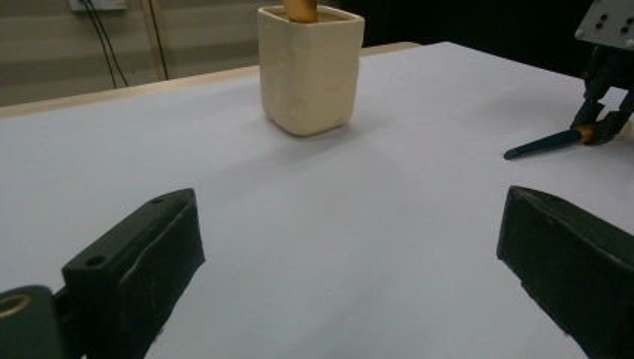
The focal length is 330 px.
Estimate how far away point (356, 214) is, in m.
0.24
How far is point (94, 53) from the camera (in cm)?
117.8
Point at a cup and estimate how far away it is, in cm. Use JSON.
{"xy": [311, 68], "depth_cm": 28.4}
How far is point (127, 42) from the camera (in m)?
1.23
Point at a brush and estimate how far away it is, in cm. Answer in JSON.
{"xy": [542, 142], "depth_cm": 32.9}
